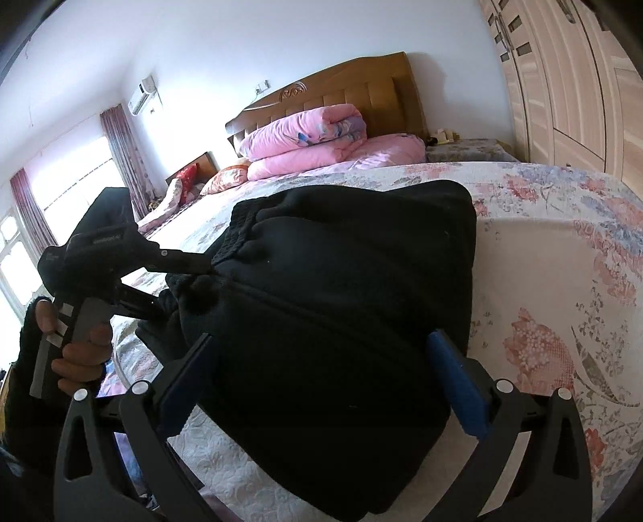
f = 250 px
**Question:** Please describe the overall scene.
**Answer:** The scene is a bright bedroom containing a bed with a wooden headboard, pink folded bedding and a pale floral cover, on which a black piece of clothing rests. Light-coloured wardrobe doors stand on the right, while curtained windows and a wall-mounted air conditioner appear on the left. A hand holding a dark gripper device is visible at the left, with gripper jaws in the foreground.

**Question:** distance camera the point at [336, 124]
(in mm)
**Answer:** about 1119 mm

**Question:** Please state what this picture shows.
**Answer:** The picture shows a black garment on a bed with a floral cover, viewed past the dark jaws of a gripper in a bedroom.

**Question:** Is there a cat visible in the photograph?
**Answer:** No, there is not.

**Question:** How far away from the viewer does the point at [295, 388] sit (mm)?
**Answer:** about 107 mm

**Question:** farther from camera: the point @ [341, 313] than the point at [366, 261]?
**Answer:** no

